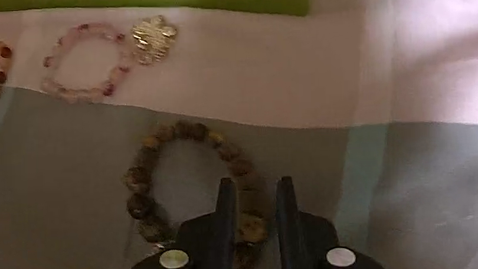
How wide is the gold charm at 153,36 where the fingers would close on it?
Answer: 0.8 in
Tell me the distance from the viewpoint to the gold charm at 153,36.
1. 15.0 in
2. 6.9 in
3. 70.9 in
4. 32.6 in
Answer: 2.
